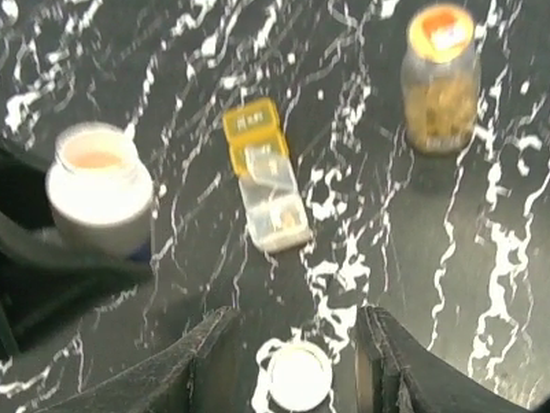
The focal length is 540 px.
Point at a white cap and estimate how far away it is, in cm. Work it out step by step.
Pixel: (299, 371)
Edge pixels: (300, 342), (300, 410)
Size in pixels = 410 − 342 = 68 px
Actual size ≈ 4.4 cm
Distance from the camera = focal length × actual size ÷ size in pixels = 540 × 4.4 ÷ 68 = 34.9 cm
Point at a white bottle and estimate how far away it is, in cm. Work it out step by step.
Pixel: (98, 183)
Edge pixels: (96, 250), (102, 123)
Size in pixels = √((102 − 96)² + (250 − 123)²) = 127 px
Actual size ≈ 6.4 cm
Distance from the camera = focal length × actual size ÷ size in pixels = 540 × 6.4 ÷ 127 = 27.2 cm
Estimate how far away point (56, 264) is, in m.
0.243
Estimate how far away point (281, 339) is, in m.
0.361
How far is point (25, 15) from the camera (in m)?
0.540
